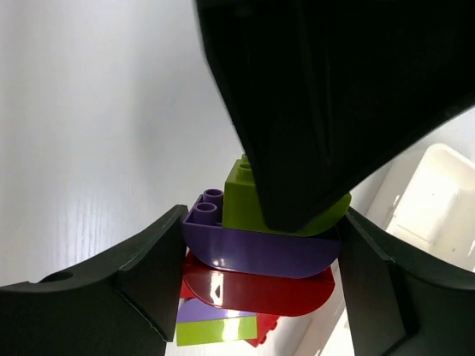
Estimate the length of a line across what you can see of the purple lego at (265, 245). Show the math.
Actual span ≈ 5.8 cm
Endpoints: (186, 219), (329, 266)
Span in the image = √((329 - 186)² + (266 - 219)²) = 151 px
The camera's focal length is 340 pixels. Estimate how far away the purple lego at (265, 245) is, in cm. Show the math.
Distance from the camera = focal length × actual span / span in the image = 340 × 5.8 / 151 = 13.1 cm
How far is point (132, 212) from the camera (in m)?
0.31
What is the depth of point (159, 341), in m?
0.10
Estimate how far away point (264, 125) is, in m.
0.09
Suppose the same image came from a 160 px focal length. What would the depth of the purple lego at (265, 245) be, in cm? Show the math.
Distance from the camera = focal length × actual span / span in the image = 160 × 5.8 / 151 = 6.1 cm
